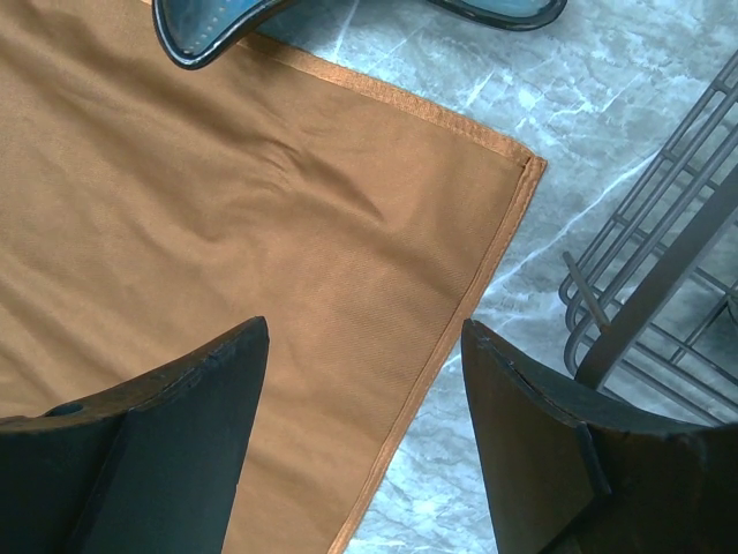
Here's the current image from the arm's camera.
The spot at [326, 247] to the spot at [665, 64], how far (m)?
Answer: 0.171 m.
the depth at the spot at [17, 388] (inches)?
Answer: 10.2 in.
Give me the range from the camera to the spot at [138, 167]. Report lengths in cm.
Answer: 22.1 cm.
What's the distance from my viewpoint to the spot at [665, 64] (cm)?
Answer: 19.3 cm.
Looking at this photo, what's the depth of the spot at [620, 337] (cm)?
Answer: 10.8 cm.
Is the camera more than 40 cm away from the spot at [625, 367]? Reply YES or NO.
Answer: NO.
